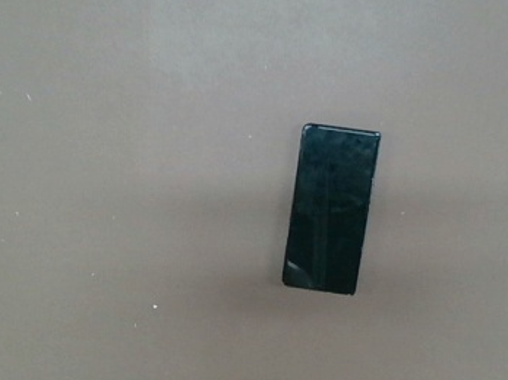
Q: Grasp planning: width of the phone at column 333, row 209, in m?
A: 0.07 m.
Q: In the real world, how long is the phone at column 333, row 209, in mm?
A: 156 mm.
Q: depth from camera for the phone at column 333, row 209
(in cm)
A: 53 cm.
